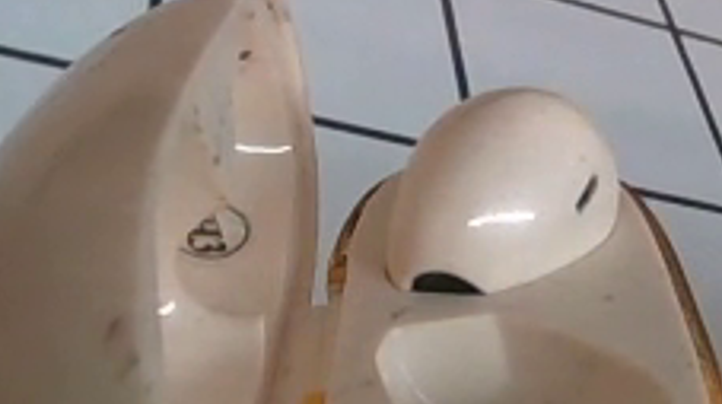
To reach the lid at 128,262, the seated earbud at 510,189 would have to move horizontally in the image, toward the left.
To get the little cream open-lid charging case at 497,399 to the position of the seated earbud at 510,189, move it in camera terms 0 centimeters right, 1 centimeter up and 1 centimeter forward.
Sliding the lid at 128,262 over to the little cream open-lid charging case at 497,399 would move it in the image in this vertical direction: down.
